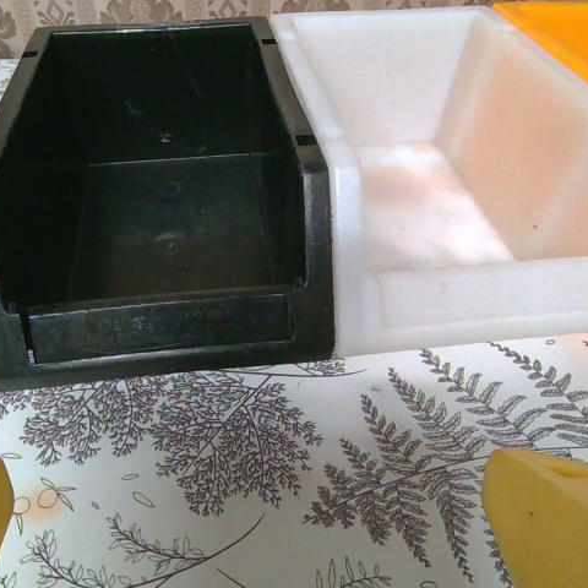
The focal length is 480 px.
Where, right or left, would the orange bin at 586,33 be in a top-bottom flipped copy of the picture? right
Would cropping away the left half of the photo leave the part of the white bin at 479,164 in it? yes
